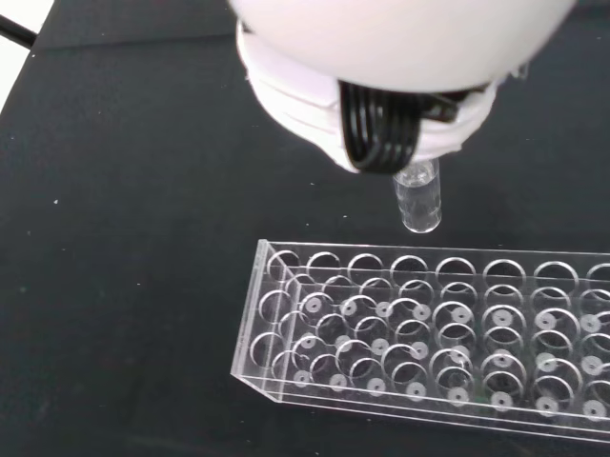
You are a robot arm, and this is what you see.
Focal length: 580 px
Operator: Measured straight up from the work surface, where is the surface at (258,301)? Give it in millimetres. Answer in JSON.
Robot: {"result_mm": 71}
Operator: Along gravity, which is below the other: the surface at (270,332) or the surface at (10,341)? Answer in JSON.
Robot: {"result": "surface at (10,341)"}
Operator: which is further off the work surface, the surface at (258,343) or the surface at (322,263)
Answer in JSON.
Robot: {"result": "surface at (258,343)"}
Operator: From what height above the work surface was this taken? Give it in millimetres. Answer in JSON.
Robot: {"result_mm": 361}
